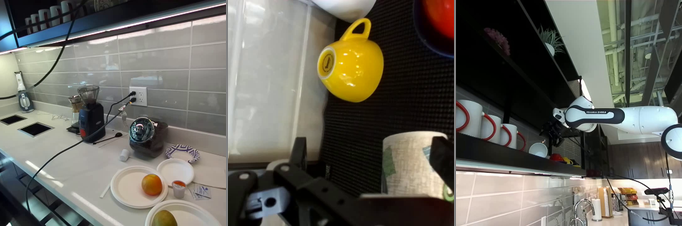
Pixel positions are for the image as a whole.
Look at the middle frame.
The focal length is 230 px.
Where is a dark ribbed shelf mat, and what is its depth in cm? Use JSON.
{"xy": [436, 94], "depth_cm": 24.1}
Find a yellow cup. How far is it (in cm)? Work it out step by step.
Location: (356, 69)
Edges: (327, 89), (378, 45)
Size in pixels = √((378 - 327)² + (89 - 45)²) = 67 px
Actual size ≈ 9.0 cm
Distance from the camera = focal length × actual size / size in pixels = 230 × 9.0 / 67 = 30.9 cm
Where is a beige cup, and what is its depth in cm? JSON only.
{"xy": [411, 163], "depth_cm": 19.4}
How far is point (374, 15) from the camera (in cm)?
32.4
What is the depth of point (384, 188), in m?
0.210
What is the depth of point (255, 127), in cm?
34.1
